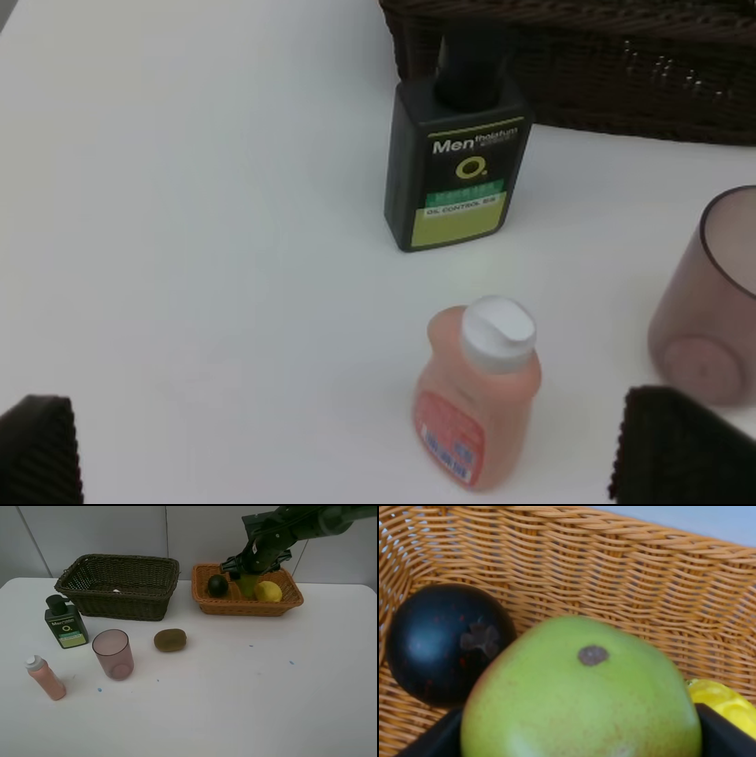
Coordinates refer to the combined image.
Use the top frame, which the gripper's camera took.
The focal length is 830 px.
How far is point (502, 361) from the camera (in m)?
0.364
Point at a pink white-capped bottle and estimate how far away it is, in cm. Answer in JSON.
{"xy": [478, 402], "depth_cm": 38.2}
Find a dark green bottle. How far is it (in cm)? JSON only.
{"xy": [457, 162], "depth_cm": 47.4}
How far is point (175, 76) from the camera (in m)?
0.636
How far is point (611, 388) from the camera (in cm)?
47.0
